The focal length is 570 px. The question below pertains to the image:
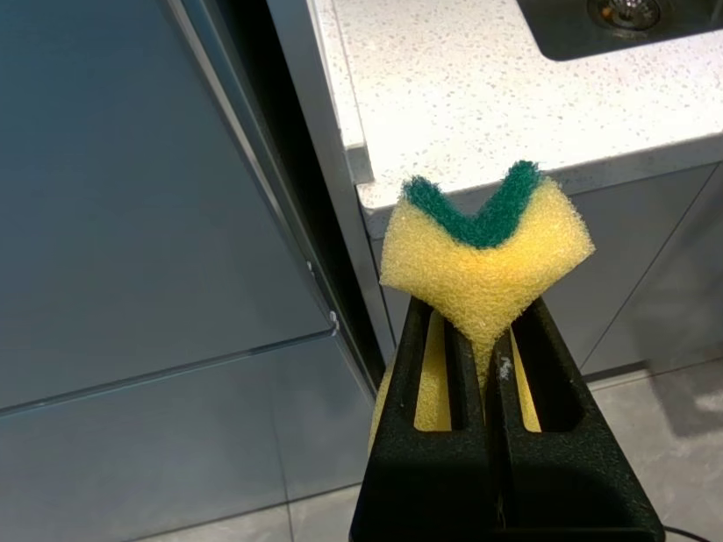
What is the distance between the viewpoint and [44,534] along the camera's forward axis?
2.952ft

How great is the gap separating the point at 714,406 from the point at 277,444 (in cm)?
80.4

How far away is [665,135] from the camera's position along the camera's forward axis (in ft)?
1.32

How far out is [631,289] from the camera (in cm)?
65.2

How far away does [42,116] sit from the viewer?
25.2 centimetres

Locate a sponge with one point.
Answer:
[485,255]

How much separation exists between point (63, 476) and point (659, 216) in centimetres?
68.6

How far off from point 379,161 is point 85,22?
235mm

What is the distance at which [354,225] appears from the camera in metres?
0.44

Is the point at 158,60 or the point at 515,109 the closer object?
the point at 158,60

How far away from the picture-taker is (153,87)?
248 mm

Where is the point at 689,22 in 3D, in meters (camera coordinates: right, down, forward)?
(0.455, -0.345, 0.751)

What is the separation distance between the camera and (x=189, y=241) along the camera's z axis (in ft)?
1.12

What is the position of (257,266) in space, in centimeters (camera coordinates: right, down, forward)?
(-6.5, -0.2, 38.0)

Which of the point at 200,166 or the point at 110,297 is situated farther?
the point at 110,297

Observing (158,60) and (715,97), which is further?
(715,97)

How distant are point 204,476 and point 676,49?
2.450 feet

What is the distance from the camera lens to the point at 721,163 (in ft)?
1.43
